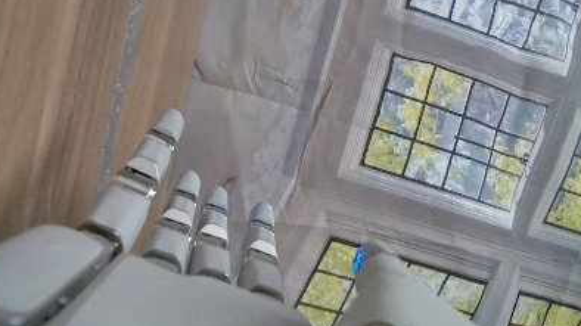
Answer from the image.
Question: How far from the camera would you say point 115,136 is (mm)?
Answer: 255 millimetres.

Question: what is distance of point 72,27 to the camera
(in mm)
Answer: 171 millimetres.

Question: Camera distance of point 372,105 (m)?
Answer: 0.542 metres.

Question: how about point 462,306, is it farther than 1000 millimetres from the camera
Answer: Nope.

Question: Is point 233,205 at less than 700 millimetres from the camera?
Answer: Yep.

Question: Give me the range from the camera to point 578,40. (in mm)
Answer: 611 millimetres.

